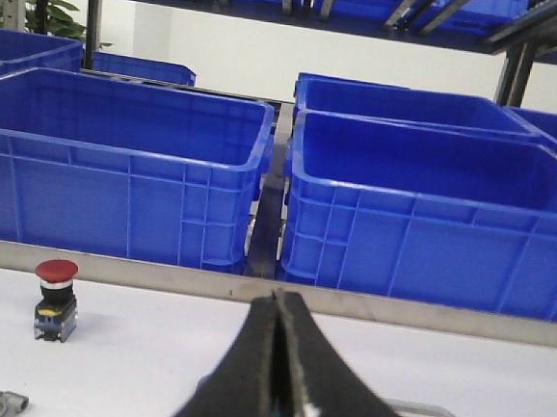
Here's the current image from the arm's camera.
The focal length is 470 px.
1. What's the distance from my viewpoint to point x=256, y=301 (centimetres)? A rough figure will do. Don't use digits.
Eleven centimetres.
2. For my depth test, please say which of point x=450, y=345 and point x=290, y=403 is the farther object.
Point x=450, y=345.
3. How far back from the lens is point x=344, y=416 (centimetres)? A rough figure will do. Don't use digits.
Seven centimetres.
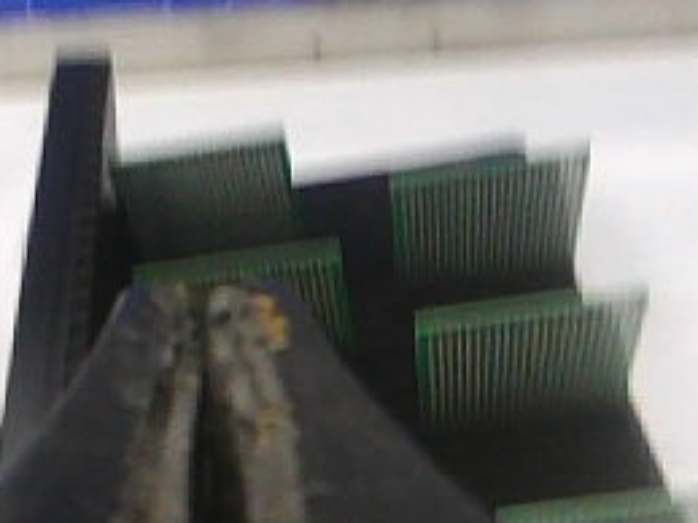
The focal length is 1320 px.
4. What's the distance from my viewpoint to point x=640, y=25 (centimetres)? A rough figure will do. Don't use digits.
Sixty-four centimetres.
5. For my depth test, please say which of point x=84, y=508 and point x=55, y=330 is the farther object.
Point x=55, y=330.
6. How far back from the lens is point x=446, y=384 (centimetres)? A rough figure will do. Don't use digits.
Thirty-nine centimetres.
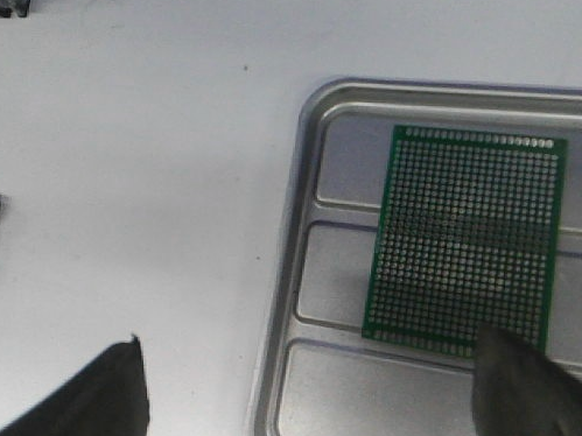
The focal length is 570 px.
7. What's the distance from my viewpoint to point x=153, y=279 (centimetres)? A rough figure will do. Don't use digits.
Twenty-three centimetres.
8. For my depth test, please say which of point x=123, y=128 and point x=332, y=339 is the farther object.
Point x=123, y=128.
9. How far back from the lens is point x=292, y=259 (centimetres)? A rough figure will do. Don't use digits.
Twenty-two centimetres.
